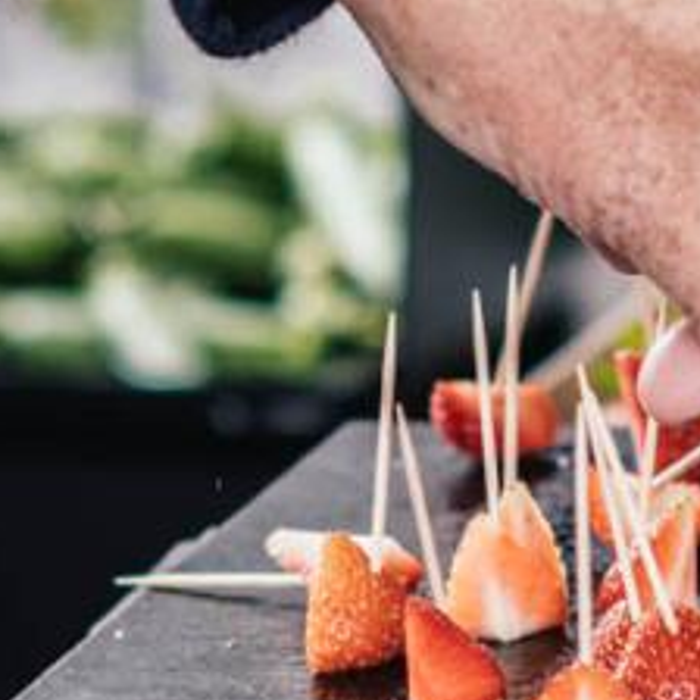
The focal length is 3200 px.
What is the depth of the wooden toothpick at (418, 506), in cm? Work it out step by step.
Edges: (400, 405), (440, 605)
Physical size ≈ 16.6 cm
Apparent size = √((440 − 400)² + (605 − 405)²) = 204 px
Distance = focal length × physical size / apparent size = 3200 × 16.6 / 204 = 260.4 cm
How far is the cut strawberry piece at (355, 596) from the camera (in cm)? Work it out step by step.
Edges: (342, 533), (342, 676)
Physical size ≈ 10.8 cm
Apparent size = 676 − 533 = 143 px
Distance = focal length × physical size / apparent size = 3200 × 10.8 / 143 = 241.7 cm
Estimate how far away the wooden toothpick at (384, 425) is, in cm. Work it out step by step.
Edges: (393, 311), (377, 540)
Physical size ≈ 18.6 cm
Apparent size = √((393 − 377)² + (540 − 311)²) = 230 px
Distance = focal length × physical size / apparent size = 3200 × 18.6 / 230 = 258.8 cm
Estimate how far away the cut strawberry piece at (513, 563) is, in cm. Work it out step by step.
Edges: (515, 484), (515, 643)
Physical size ≈ 12.4 cm
Apparent size = 643 − 484 = 159 px
Distance = focal length × physical size / apparent size = 3200 × 12.4 / 159 = 249.6 cm
